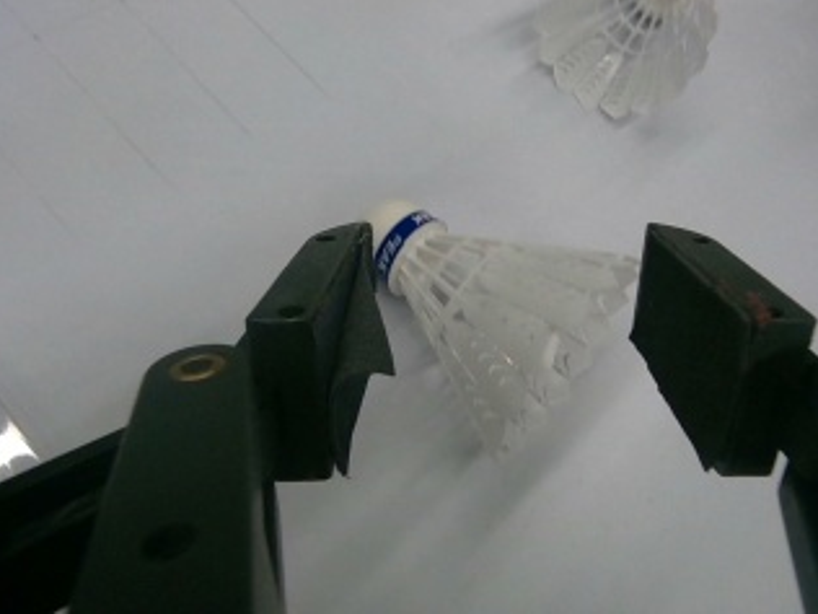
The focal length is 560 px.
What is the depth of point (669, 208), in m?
0.211
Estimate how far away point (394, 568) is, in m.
0.152
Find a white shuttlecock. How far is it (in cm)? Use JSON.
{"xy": [625, 40], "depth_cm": 23.4}
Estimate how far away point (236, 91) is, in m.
0.192
